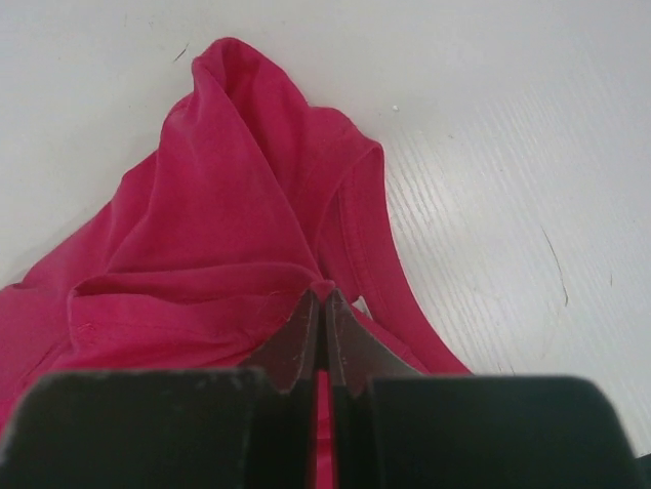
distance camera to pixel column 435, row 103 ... 0.234 metres
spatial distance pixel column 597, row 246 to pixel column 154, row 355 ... 0.258 metres
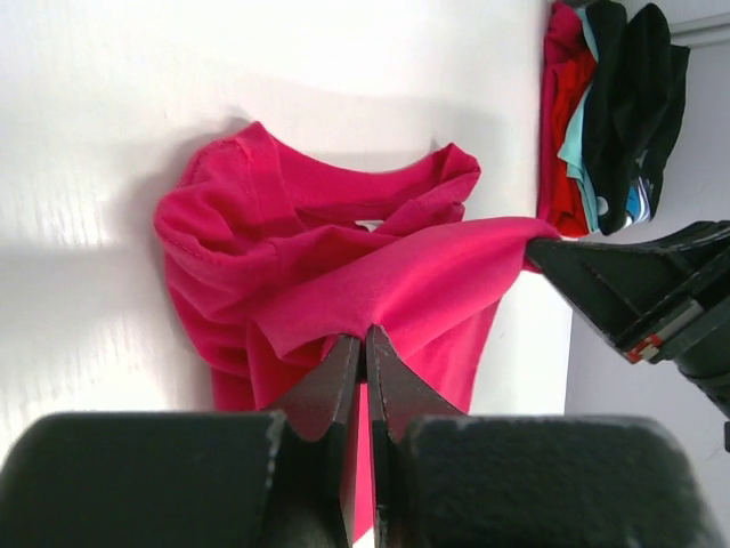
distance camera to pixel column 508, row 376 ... 0.512 metres
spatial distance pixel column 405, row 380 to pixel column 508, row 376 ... 0.453 metres
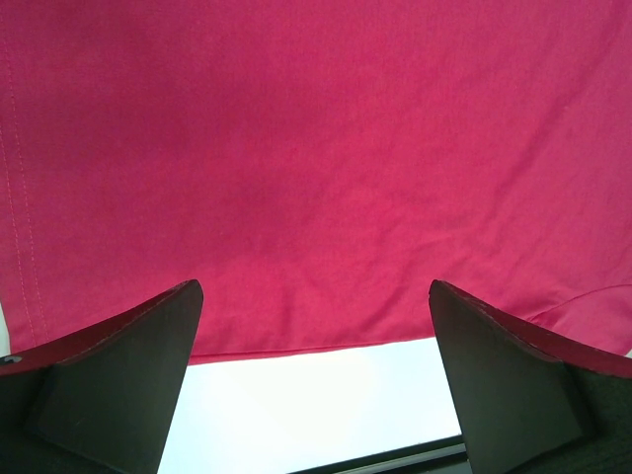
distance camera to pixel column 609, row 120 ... 0.292 metres
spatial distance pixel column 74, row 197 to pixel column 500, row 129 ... 0.273 metres
